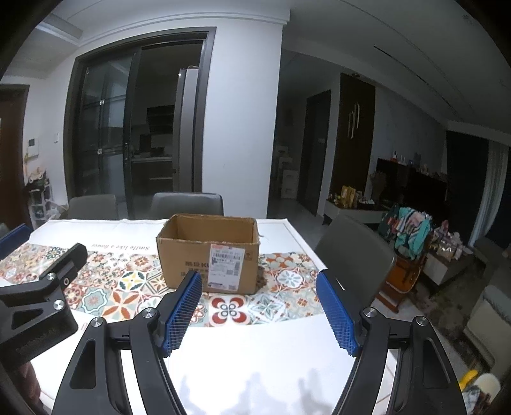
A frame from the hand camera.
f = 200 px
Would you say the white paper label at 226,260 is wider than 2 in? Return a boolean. true
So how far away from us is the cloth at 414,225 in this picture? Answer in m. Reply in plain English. The cloth at 414,225 has a depth from the camera of 1.070 m.
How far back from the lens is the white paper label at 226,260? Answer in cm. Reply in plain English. Relative to the camera, the white paper label at 226,260 sits at a depth of 41.8 cm.
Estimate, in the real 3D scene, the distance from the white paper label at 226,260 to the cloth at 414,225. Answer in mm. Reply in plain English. Measured in 3D, the distance from the white paper label at 226,260 to the cloth at 414,225 is 1339 mm.
